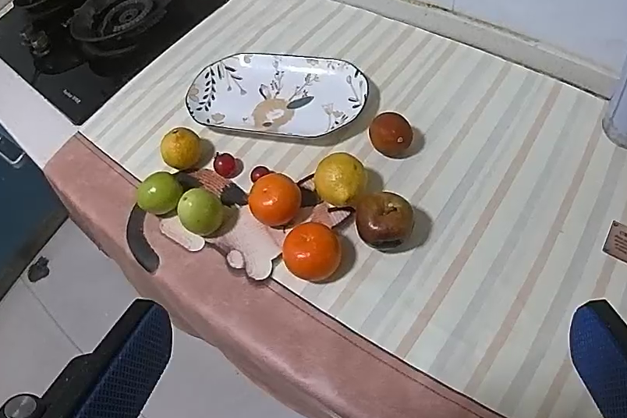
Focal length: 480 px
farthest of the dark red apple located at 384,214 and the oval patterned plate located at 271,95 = The oval patterned plate.
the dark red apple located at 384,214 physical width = 6.3 centimetres.
